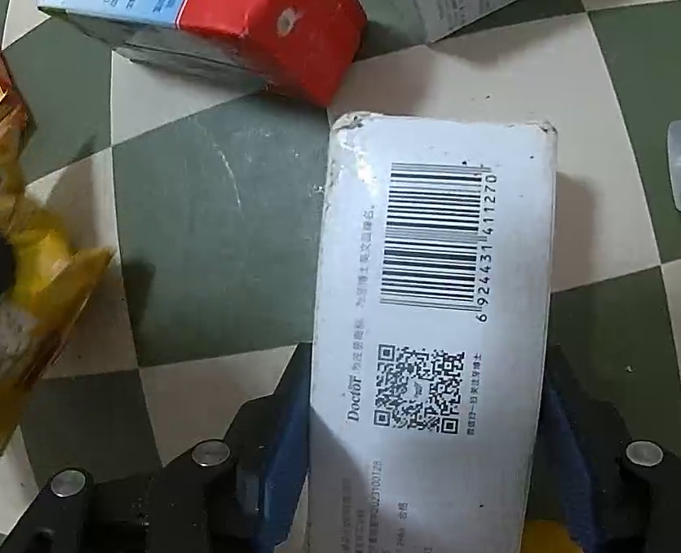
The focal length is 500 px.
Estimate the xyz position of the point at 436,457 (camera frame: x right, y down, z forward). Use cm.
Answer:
(1.7, 3.4, 9.0)

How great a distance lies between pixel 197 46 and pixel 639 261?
120 millimetres

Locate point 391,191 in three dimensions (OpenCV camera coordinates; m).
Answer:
(0.010, -0.016, 0.093)

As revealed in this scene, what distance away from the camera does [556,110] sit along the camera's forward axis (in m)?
0.117

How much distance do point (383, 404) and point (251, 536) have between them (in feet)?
0.121

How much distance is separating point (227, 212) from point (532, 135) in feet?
0.293

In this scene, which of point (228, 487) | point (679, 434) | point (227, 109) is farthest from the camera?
point (227, 109)

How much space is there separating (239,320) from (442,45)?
95 millimetres

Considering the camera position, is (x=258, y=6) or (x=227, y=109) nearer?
(x=258, y=6)

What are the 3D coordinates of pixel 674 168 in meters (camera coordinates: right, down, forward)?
(0.076, -0.024, 0.095)

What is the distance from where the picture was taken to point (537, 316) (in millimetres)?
86

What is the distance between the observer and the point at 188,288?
146mm

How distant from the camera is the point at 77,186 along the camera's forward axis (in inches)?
6.33

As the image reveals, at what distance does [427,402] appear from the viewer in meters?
0.091

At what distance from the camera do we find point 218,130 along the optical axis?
144mm

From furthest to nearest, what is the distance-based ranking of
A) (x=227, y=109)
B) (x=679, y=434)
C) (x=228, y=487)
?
(x=227, y=109)
(x=679, y=434)
(x=228, y=487)

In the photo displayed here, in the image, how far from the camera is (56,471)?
166 millimetres

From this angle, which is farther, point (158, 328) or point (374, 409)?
point (158, 328)

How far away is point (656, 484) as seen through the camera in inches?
2.38

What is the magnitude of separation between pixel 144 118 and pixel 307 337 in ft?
0.293

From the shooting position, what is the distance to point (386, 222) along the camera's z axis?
0.093 m

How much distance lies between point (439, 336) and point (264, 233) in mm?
67

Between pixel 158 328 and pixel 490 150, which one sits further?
pixel 158 328
